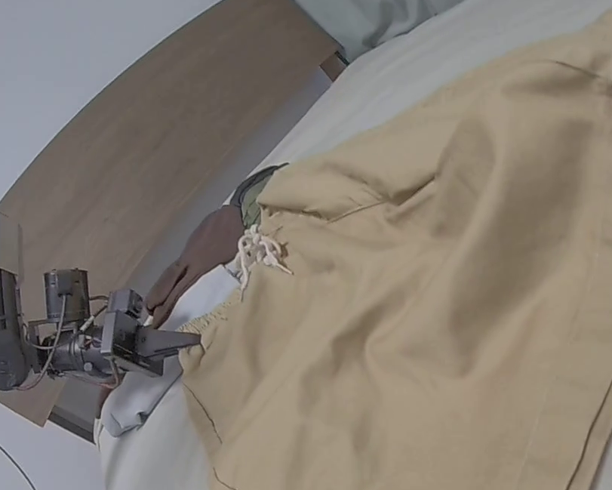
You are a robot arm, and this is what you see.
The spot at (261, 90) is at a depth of 1329mm.
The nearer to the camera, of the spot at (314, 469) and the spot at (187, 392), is the spot at (314, 469).
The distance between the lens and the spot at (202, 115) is 1228mm.
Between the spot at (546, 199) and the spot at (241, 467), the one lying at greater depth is the spot at (241, 467).
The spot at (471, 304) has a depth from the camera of 154mm.
